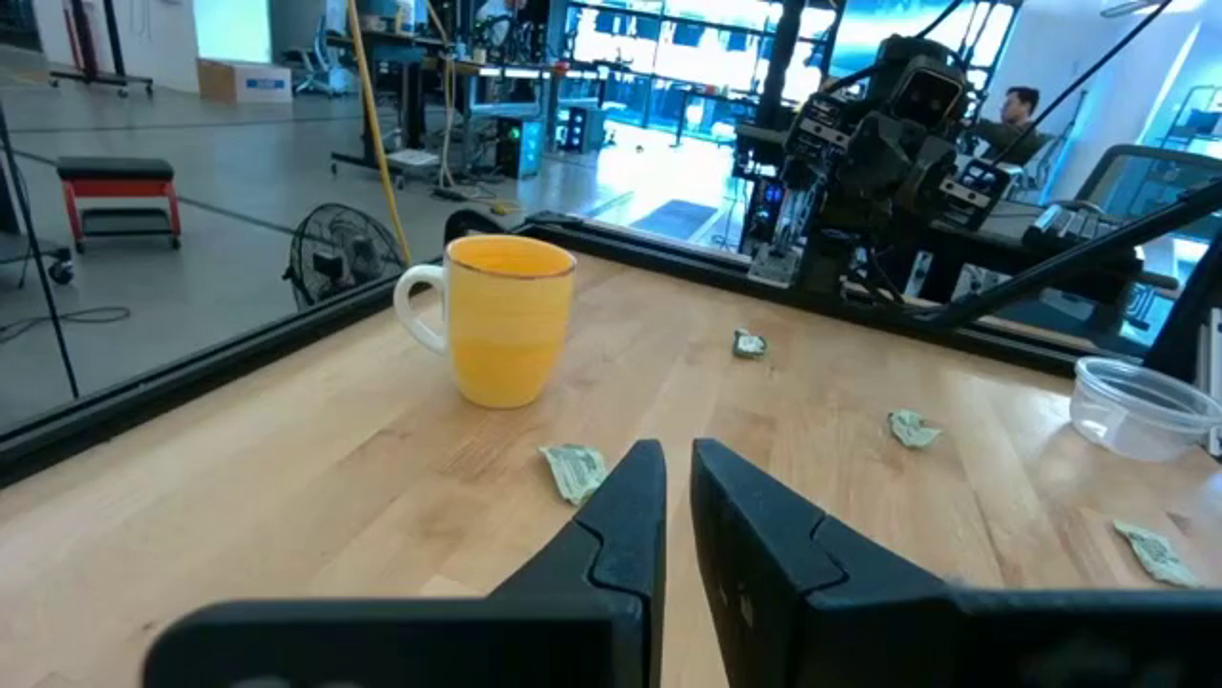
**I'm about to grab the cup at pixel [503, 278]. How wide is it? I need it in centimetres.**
11.9 cm.

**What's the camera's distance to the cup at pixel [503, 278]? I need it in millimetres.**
377 mm.

